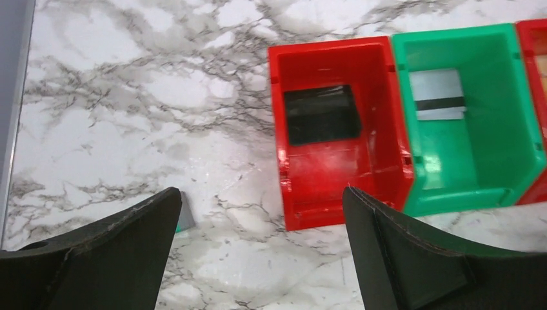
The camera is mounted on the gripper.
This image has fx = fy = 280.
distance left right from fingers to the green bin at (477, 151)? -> Right: 240 mm.
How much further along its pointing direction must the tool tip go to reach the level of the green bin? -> ~127 mm.
